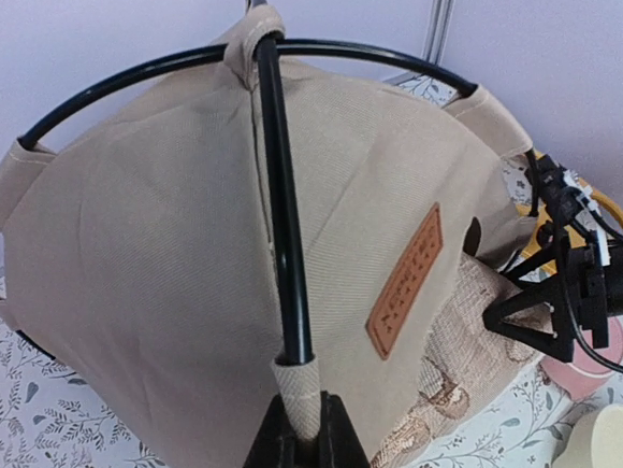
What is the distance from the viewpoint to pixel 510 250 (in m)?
0.292

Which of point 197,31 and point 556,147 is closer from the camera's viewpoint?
point 197,31

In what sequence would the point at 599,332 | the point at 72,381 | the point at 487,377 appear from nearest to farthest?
the point at 599,332 < the point at 487,377 < the point at 72,381

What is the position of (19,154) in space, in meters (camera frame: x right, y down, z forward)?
(-0.104, -0.028, 0.100)

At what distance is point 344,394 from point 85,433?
39.6 cm

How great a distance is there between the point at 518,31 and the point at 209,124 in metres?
0.679

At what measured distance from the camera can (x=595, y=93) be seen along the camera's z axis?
45.5cm

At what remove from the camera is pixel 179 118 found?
0.100 metres

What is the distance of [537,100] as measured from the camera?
1.870 feet

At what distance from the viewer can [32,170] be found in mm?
106

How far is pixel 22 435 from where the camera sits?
0.315 m

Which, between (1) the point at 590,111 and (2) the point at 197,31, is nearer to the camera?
(2) the point at 197,31

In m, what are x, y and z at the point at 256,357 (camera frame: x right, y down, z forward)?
(-0.014, 0.032, 0.090)

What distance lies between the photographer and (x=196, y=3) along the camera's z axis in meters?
0.388

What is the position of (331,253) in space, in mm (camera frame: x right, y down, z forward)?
(6, 6, 105)

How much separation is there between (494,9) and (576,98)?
0.738 ft

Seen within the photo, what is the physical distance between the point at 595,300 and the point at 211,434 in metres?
0.248

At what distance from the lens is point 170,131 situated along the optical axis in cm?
10.0

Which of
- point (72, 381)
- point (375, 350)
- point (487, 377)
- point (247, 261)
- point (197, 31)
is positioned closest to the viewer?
point (247, 261)

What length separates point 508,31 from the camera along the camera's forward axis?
54.2 cm

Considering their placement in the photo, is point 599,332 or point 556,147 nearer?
point 599,332

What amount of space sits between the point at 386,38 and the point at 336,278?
65.7cm

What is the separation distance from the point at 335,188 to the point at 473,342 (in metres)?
0.218
